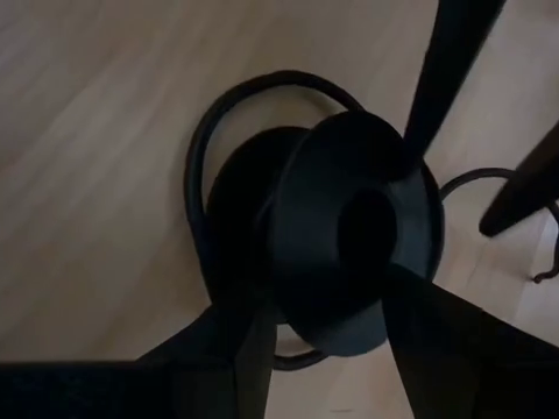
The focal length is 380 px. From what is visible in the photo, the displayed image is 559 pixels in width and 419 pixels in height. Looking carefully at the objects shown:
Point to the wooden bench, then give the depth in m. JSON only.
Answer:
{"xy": [59, 174], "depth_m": 0.089}

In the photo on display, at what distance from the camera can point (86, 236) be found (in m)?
0.093

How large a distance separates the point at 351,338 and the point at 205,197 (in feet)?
0.189

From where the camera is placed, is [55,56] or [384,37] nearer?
[55,56]

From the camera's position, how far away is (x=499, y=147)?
0.209m

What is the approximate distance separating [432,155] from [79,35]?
145mm

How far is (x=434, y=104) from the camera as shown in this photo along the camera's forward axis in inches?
4.00

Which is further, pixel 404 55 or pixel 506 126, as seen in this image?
pixel 506 126

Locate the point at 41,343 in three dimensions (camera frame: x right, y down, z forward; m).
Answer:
(-0.055, 0.031, 0.089)

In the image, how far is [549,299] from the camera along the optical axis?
0.877 feet

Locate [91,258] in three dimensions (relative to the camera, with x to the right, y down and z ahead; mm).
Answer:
(-46, 12, 94)

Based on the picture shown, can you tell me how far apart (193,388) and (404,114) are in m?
0.147

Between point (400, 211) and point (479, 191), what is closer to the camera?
point (400, 211)

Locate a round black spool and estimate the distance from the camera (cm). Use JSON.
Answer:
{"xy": [351, 233], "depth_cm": 10.5}

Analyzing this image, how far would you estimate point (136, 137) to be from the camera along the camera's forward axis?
98mm

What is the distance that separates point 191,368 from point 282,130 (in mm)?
93

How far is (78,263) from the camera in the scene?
9.2cm

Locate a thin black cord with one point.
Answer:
(199, 151)

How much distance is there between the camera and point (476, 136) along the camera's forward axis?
0.640ft

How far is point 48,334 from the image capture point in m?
0.089
